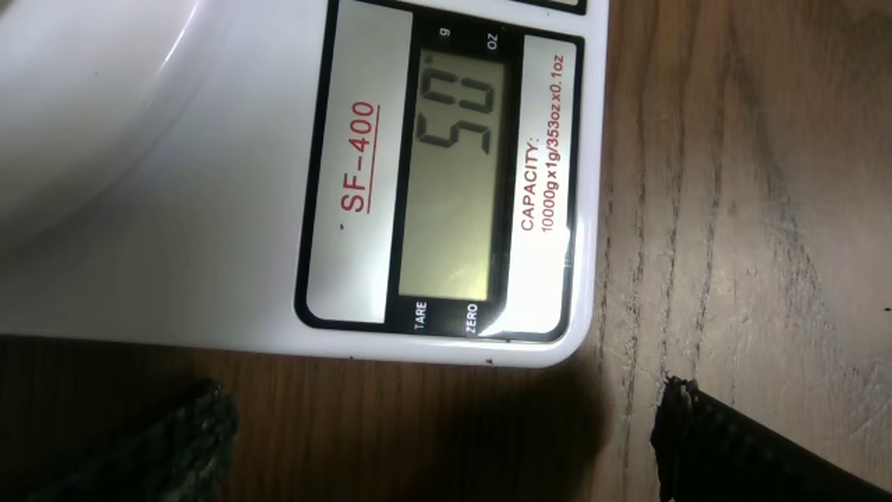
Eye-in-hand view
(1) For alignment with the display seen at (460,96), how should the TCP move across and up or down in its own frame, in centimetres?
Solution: right: 0.3 centimetres / up: 5.9 centimetres
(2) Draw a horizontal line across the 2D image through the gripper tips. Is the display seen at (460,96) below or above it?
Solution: above
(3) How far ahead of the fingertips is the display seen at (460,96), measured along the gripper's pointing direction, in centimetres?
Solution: 3.1 centimetres
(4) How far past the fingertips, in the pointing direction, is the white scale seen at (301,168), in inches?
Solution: 0.7 inches
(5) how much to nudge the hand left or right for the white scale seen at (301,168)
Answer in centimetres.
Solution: left: 2.8 centimetres
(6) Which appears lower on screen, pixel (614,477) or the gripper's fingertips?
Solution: pixel (614,477)
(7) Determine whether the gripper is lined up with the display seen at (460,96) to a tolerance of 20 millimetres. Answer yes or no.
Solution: no
